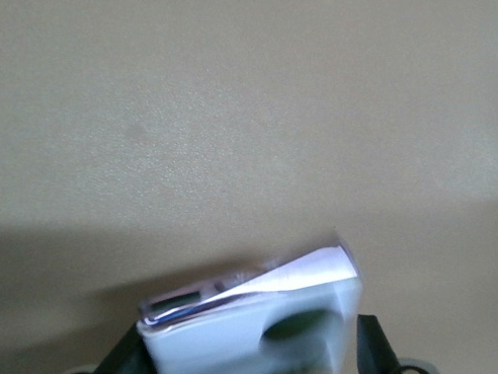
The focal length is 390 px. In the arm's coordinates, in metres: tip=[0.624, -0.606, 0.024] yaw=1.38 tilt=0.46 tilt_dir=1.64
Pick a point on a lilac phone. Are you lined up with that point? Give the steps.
Lilac phone: pixel (250, 339)
Going straight down, the gripper lands at: (258, 329)
Error right in the picture ~ -0.011 m
Error up in the picture ~ 0.004 m
Picture right, in the arm's axes = (cos(yaw), sin(yaw)) = (cos(1.38), sin(1.38)) = (0.190, 0.982)
Picture up, in the arm's axes = (-sin(yaw), cos(yaw)) = (-0.982, 0.190)
Move = error right * picture right + error up * picture up = -0.011 * (0.190, 0.982) + 0.004 * (-0.982, 0.190) = (-0.006, -0.010) m
Target = tip + move = (0.624, -0.606) + (-0.006, -0.010) = (0.618, -0.616) m
Length of the move = sqrt((-0.006)**2 + (-0.010)**2) = 0.012 m
Lined up (within 0.02 m)? 0.012 < 0.02, so yes
